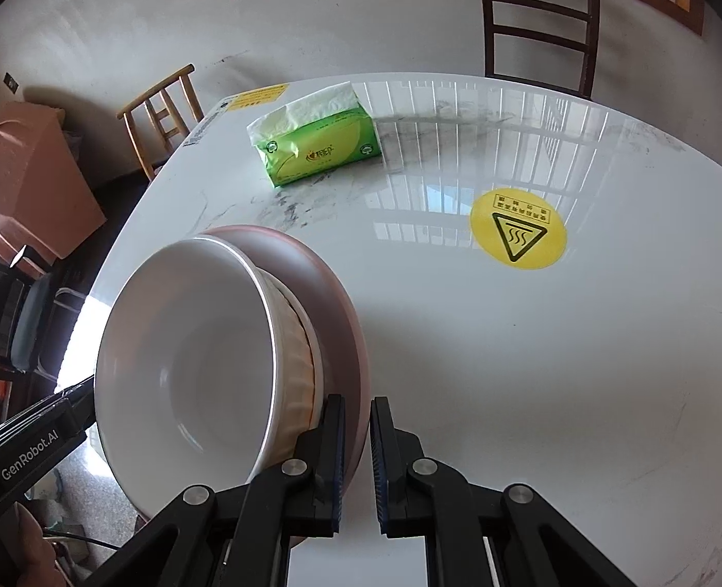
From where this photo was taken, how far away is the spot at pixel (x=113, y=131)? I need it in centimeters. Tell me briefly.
Along the camera's viewing axis, the spot at pixel (x=113, y=131) is 131.7 centimeters out.
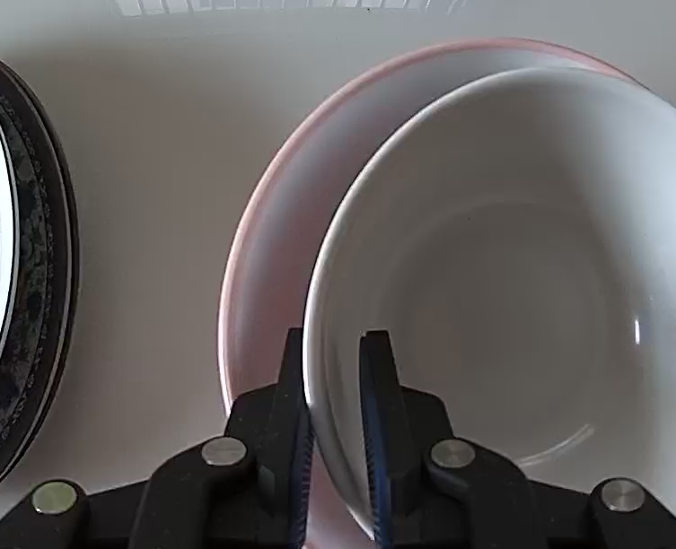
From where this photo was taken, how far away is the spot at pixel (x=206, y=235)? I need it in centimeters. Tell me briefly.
Along the camera's viewing axis, the spot at pixel (x=206, y=235) is 20.0 centimeters out.
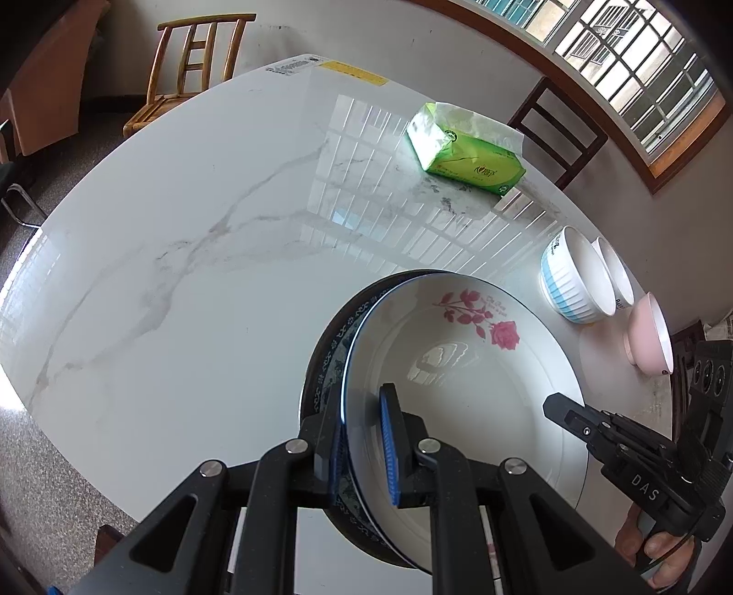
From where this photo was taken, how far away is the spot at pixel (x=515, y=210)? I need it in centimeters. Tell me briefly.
Along the camera's viewing axis, the spot at pixel (x=515, y=210) is 33.3 centimeters out.
